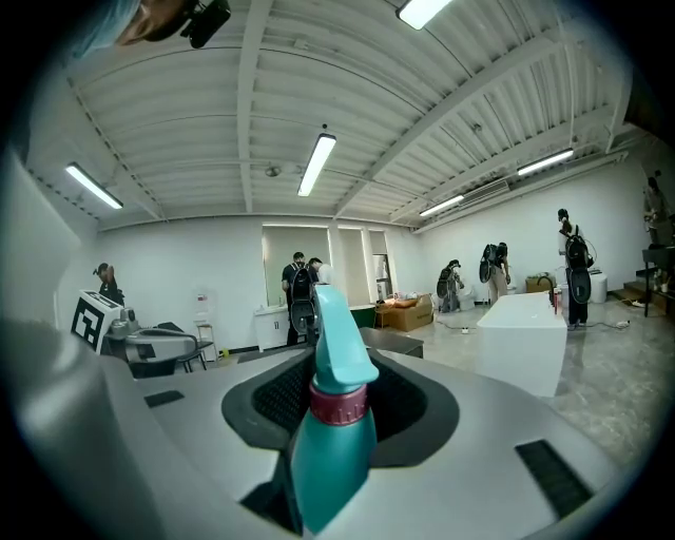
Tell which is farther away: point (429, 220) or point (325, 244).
Point (429, 220).

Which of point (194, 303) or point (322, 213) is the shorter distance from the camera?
Point (194, 303).

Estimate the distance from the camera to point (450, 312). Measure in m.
3.55 meters.

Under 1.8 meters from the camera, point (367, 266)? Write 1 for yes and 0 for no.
0

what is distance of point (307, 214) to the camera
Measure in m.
3.47 meters.

